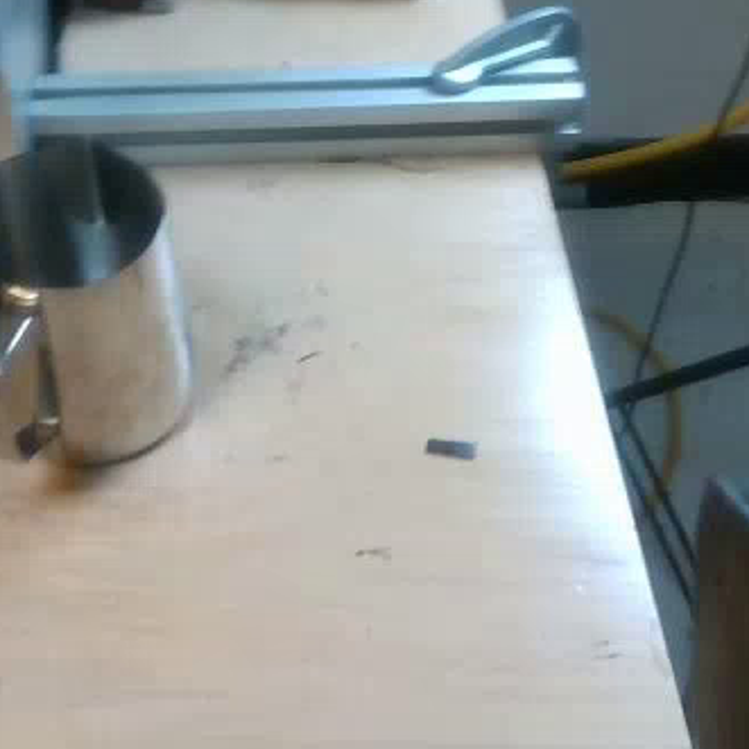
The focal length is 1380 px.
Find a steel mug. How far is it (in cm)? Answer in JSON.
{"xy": [75, 360], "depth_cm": 45.7}
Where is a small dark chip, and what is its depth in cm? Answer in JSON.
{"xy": [449, 449], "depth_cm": 49.8}
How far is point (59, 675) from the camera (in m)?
0.44
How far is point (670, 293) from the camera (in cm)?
165.2
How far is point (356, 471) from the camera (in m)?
0.49
